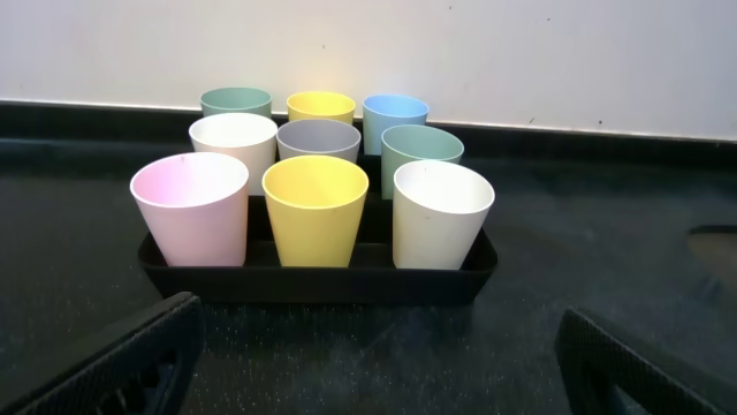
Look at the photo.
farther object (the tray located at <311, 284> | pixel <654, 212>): pixel <654, 212>
